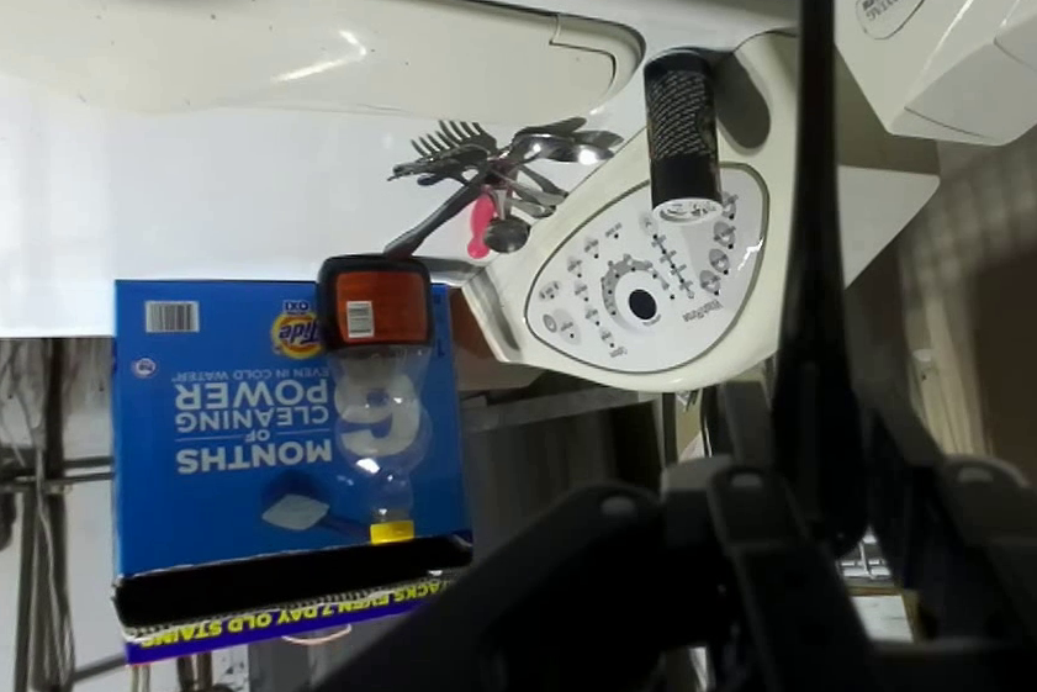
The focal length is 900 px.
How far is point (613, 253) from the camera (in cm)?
68.0
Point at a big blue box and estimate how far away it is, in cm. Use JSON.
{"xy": [233, 580], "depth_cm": 70.4}
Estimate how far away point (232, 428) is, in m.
0.736
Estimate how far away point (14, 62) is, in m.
0.416
